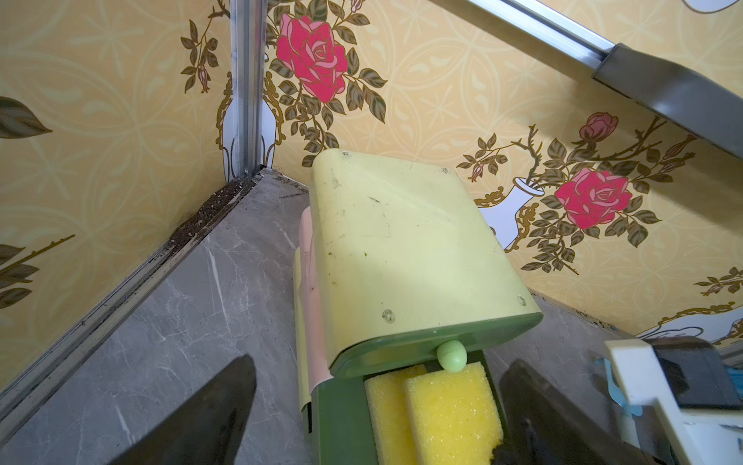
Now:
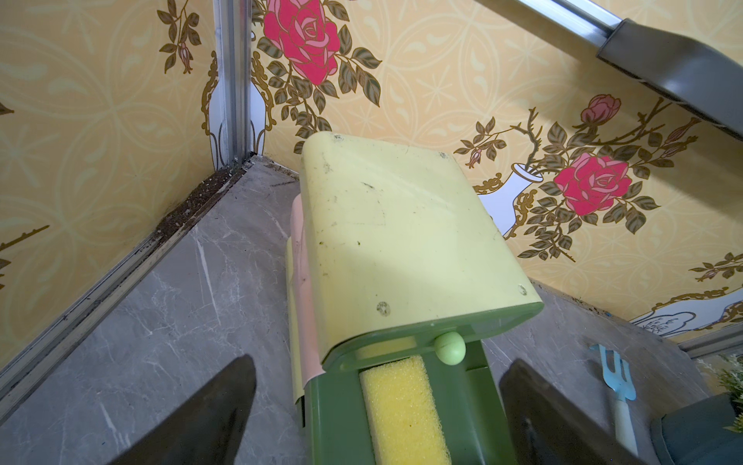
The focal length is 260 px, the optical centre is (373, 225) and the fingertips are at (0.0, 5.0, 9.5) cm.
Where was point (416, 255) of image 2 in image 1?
[419, 265]
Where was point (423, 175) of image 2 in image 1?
[426, 190]
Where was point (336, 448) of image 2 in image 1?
[341, 454]
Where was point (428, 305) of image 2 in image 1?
[431, 313]
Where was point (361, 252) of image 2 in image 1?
[368, 262]
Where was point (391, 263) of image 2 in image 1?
[395, 273]
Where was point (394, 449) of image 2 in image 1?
[398, 456]
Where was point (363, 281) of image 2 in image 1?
[369, 290]
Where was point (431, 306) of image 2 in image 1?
[433, 314]
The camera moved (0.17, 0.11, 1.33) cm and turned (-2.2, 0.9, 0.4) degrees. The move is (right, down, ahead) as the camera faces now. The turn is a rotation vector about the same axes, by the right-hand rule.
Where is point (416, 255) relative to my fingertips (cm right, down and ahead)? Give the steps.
Same point in image 1: (419, 265)
Lens distortion: small
With the camera's turn undone = (419, 265) rotated by (2.2, -0.9, -0.4) degrees = (415, 254)
Shift in x = 415 - 416 = -1 px, too small to triangulate
Depth ~ 20.5 cm
Right of the camera ~ 3.4 cm
Down from the camera ~ 2.2 cm
From the fingertips = (right, down, depth) - fingertips = (3.4, 2.2, 20.5) - (0.0, 5.0, 9.5) = (3.4, -2.8, 11.0) cm
Would the fingertips close on that exact spot? no
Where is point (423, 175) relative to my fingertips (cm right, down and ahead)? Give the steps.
Same point in image 1: (426, 190)
Lens distortion: small
With the camera's turn undone = (426, 190) rotated by (2.2, -0.9, -0.4) degrees = (422, 180)
Shift in y = 180 - 175 = 5 px, too small to triangulate
Depth ~ 27.7 cm
Right of the camera ~ 5.3 cm
Down from the camera ~ -5.0 cm
From the fingertips = (right, down, depth) - fingertips = (5.3, -5.0, 27.7) - (0.0, 5.0, 9.5) = (5.3, -10.0, 18.2) cm
Would the fingertips close on that exact spot? no
